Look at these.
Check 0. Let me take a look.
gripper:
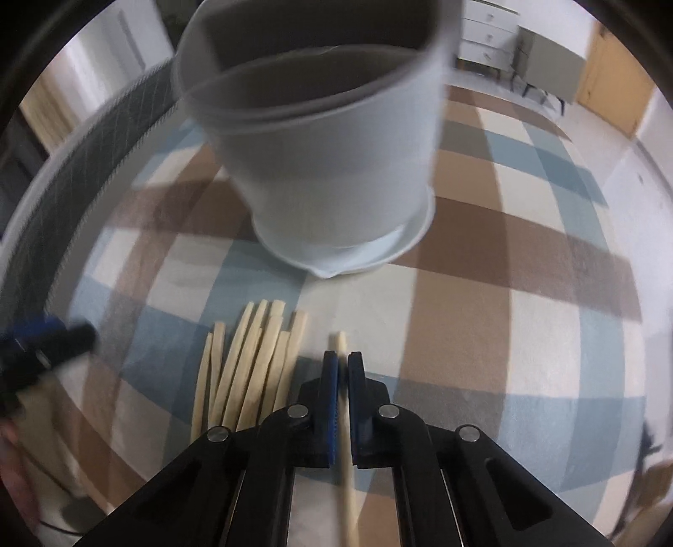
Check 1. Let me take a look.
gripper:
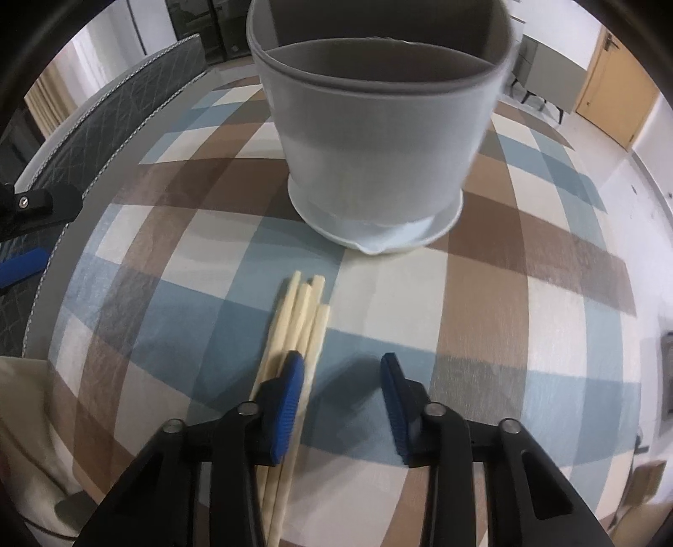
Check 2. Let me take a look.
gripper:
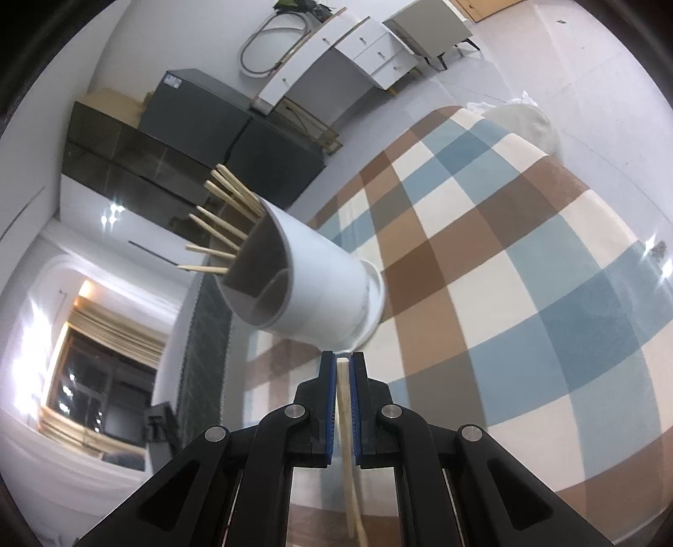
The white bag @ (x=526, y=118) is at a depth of 36.0 centimetres.
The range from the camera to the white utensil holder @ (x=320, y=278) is 21.7 centimetres.
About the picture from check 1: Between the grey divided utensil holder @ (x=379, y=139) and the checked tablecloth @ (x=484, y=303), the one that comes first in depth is the grey divided utensil holder.
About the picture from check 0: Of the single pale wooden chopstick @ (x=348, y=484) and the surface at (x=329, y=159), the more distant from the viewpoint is the single pale wooden chopstick @ (x=348, y=484).
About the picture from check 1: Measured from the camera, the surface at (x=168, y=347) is 13.4 centimetres away.
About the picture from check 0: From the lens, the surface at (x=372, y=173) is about 8.1 centimetres away.
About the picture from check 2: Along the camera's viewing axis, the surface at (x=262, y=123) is 135.1 centimetres out.
